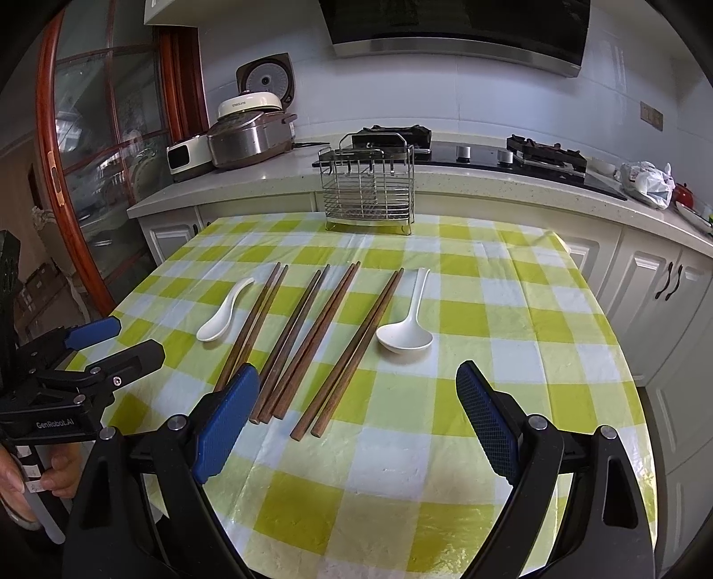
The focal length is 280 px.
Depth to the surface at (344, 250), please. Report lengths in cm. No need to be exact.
44 cm
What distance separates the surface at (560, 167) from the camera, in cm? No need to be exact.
53 cm
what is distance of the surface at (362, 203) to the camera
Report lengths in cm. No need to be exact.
45 cm
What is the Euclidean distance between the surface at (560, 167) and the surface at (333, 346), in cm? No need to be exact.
74 cm
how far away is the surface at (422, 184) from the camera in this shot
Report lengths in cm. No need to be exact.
48 cm
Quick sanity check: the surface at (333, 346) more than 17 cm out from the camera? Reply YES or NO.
YES
